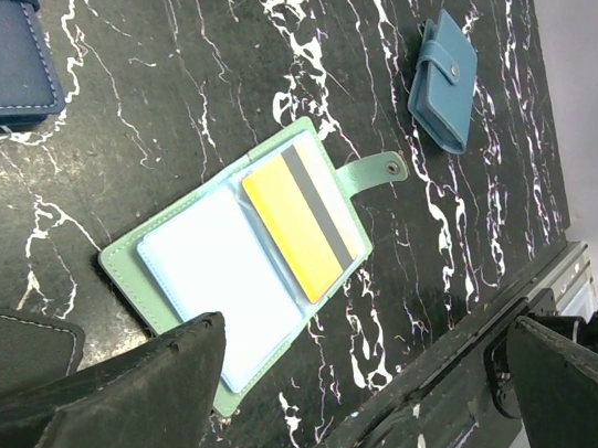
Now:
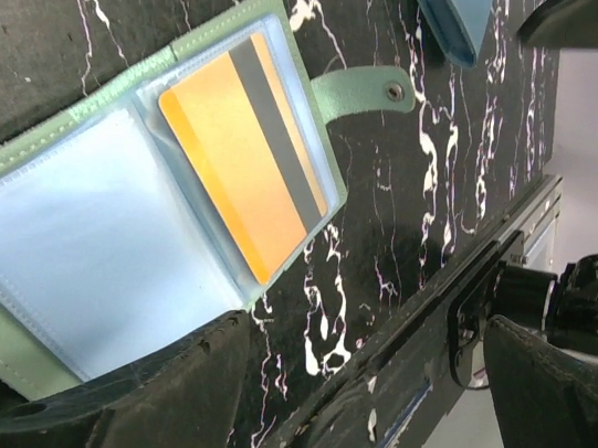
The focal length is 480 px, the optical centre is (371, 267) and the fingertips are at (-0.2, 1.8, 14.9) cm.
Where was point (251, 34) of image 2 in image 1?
[293, 143]
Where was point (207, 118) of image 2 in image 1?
[271, 193]
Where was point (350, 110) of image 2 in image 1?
[366, 186]
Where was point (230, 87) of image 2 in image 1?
[283, 175]
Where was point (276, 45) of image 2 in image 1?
[310, 148]
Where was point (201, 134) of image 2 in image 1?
[267, 202]
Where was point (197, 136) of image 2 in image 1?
[265, 203]
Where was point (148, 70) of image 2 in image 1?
[236, 167]
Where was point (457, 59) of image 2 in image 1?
[450, 148]
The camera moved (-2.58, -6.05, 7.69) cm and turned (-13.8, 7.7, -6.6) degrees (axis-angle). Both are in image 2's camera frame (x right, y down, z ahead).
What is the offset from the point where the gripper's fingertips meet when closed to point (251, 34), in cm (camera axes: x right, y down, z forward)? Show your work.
Same point in image 1: (293, 143)
Lens distortion: small
Without the rotation = (293, 143) rotated by (13.8, -7.7, 6.6) degrees = (237, -11)
Disparity in y = -11 − 34 = -45 px
Pixels from centre = -11 − 267 = -278 px
Depth = (focal length × move down − pixels from centre × move ahead) / disparity = (480 × (-6.05) − (-278) × 7.69) / (-45) = (-2904 − (-2137.82)) / (-45) = -766.18 / (-45) = 17.0 cm
Right of the camera = (x − centre x) × depth / focal length = (251 − 371) × 17.0 / 480 = -4.2 cm
Down from the camera = (y − centre y) × depth / focal length = (34 − 267) × 17.0 / 480 = -8.3 cm
From the fingertips = (right, down, depth) − fingertips = (-4.2, -8.3, 17.0) − (-0.2, 1.8, 14.9) = (-4.0, -10.1, 2.1) cm
Between the fingers? no
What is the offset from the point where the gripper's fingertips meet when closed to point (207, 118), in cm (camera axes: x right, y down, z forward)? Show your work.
Same point in image 1: (271, 193)
Lens distortion: small
Without the rotation = (271, 193) rotated by (13.8, -7.7, 6.6) degrees = (208, 45)
Disparity in y = 45 − 118 = -73 px
Pixels from centre = 45 − 267 = -222 px
Depth = (focal length × move down − pixels from centre × move ahead) / disparity = (480 × (-6.05) − (-222) × 7.69) / (-73) = (-2904 − (-1707.18)) / (-73) = -1196.82 / (-73) = 16.4 cm
Right of the camera = (x − centre x) × depth / focal length = (207 − 371) × 16.4 / 480 = -5.6 cm
Down from the camera = (y − centre y) × depth / focal length = (118 − 267) × 16.4 / 480 = -5.1 cm
From the fingertips = (right, down, depth) − fingertips = (-5.6, -5.1, 16.4) − (-0.2, 1.8, 14.9) = (-5.4, -6.9, 1.5) cm
Between the fingers? no
